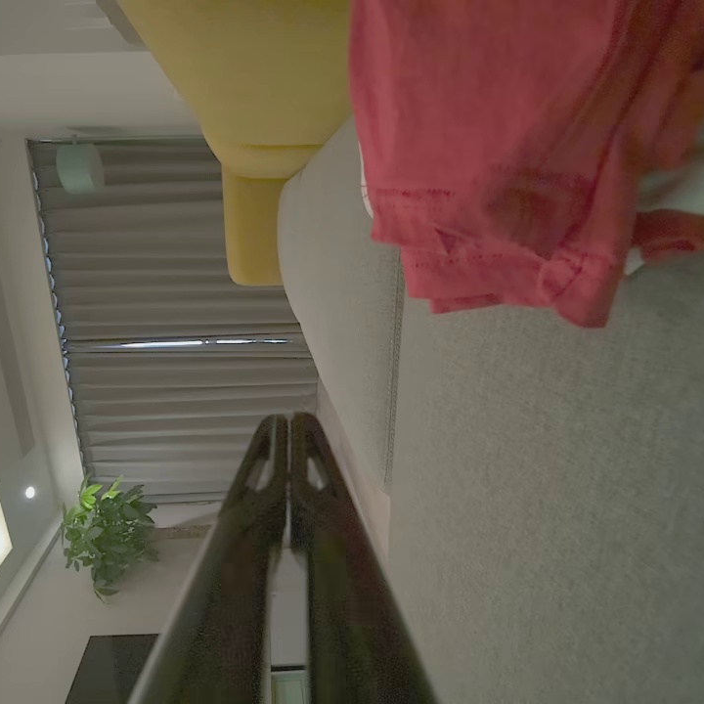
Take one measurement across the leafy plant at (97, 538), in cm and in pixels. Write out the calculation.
Physical span ~ 68.2 cm
Edge pixels: (67, 563), (144, 501)
Span in pixels = sqrt((144 - 67)**2 + (563 - 501)**2) = 99 px
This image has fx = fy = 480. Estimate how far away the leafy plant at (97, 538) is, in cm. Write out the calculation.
Depth = focal length * physical span / span in pixels = 480 * 68.2 / 99 = 330.7 cm
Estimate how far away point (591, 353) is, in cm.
16.7
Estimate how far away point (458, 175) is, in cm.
14.3
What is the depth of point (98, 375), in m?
3.86
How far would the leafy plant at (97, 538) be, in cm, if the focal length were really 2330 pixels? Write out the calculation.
Depth = focal length * physical span / span in pixels = 2330 * 68.2 / 99 = 1605.1 cm
